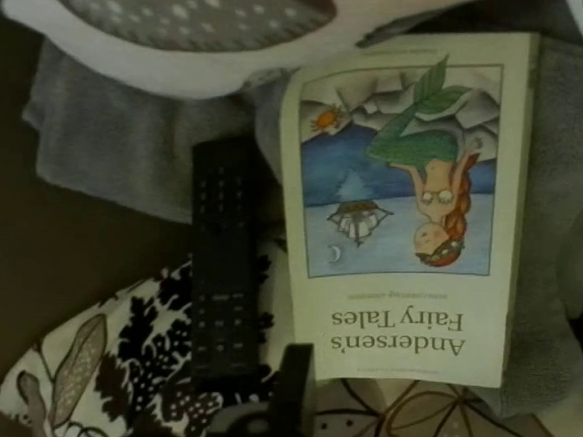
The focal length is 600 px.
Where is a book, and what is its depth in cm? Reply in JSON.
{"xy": [405, 116], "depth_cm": 29.9}
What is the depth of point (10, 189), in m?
0.439
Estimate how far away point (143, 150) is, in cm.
42.9
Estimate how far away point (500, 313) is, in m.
0.330
